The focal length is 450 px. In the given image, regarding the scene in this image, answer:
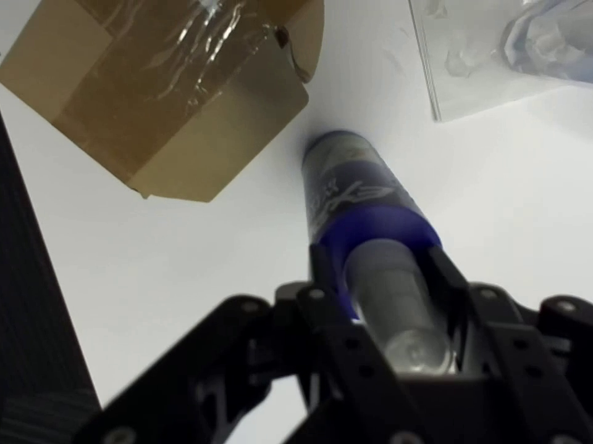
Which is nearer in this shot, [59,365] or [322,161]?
[322,161]

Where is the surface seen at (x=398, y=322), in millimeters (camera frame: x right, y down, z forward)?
(31, 30, 137)

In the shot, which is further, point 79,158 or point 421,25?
point 79,158

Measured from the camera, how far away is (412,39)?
281 mm

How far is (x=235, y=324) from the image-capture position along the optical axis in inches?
4.35

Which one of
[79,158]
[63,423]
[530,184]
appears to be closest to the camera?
[79,158]

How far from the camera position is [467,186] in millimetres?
323

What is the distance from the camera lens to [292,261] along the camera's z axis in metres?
0.344

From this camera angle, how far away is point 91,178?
310 millimetres

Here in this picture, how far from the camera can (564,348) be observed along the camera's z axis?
4.57 inches

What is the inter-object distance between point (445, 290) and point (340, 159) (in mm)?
119

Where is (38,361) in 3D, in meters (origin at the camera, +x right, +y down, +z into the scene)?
(-0.754, 0.408, 1.313)

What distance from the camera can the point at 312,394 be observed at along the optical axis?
0.111 meters

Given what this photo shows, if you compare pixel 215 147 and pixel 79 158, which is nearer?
pixel 215 147

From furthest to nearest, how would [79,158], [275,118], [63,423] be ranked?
[63,423] → [79,158] → [275,118]

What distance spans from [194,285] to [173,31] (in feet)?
0.638

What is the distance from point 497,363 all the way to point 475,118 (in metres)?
0.245

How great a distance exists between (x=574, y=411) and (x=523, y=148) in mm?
273

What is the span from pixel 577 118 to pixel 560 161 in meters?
0.030

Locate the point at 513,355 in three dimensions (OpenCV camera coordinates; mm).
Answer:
(44, 27, 94)

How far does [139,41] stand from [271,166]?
0.398ft

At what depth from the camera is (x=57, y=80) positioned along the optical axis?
0.751 feet

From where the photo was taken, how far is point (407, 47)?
0.283m
